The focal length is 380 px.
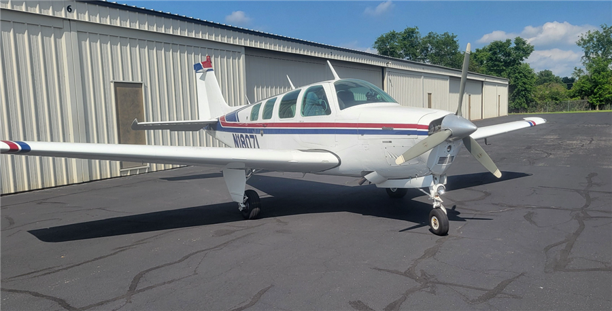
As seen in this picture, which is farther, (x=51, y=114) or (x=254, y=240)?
(x=51, y=114)

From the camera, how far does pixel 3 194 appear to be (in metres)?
8.92

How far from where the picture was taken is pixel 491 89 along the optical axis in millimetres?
41656

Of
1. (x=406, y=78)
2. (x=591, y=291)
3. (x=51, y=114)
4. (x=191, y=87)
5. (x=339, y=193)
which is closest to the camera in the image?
(x=591, y=291)

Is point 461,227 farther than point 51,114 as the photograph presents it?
No

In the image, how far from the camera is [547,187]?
7.81 m

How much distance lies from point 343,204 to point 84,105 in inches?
313

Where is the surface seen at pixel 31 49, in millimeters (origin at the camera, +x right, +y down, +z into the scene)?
(-6831, -2633, 9367)

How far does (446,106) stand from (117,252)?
31.6 meters

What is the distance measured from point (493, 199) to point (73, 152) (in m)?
6.85

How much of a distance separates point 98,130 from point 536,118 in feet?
40.4

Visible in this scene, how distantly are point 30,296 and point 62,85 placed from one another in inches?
319

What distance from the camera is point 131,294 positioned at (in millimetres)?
3549

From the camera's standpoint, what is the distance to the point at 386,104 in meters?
5.78

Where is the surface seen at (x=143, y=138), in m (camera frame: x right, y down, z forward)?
(-5.15, -0.55, 11.89)

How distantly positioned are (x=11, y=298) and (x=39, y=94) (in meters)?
7.72

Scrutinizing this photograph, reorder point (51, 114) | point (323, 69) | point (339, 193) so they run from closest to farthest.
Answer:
point (339, 193), point (51, 114), point (323, 69)

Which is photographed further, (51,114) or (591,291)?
(51,114)

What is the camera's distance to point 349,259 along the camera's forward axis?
167 inches

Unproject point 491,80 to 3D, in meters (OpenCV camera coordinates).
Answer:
(20.44, -8.26, 41.34)

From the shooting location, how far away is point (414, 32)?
79625 millimetres

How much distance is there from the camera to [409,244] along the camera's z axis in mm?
4719

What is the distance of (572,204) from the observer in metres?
6.36
